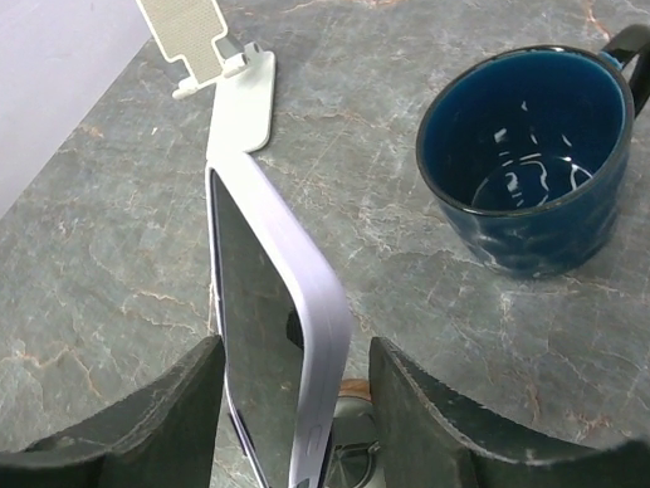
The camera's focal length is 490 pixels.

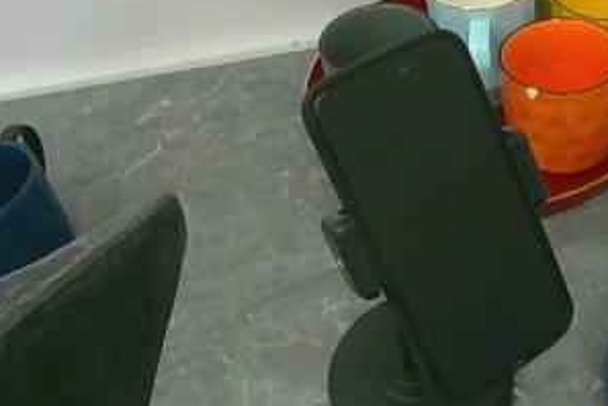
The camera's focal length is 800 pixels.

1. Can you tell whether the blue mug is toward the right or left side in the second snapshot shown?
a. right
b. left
b
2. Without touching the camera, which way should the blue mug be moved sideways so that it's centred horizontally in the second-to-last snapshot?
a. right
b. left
b
